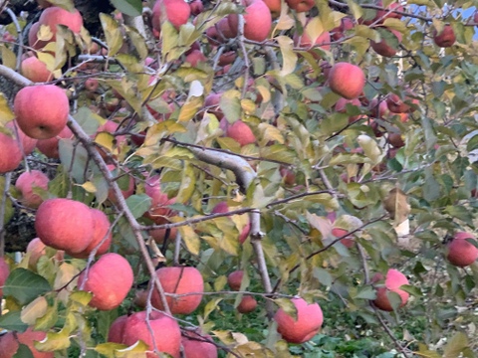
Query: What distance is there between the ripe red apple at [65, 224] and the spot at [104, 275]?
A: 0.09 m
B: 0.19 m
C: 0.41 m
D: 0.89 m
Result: A
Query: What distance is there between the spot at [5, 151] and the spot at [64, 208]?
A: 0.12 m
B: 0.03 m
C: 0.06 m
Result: A
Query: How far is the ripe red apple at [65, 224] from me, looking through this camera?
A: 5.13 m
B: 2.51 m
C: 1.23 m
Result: C
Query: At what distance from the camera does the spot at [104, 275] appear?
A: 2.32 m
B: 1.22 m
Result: B
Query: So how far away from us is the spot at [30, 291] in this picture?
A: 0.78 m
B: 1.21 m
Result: B
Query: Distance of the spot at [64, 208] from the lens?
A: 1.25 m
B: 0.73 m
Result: A
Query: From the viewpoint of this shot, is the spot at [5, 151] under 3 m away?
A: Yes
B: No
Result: A
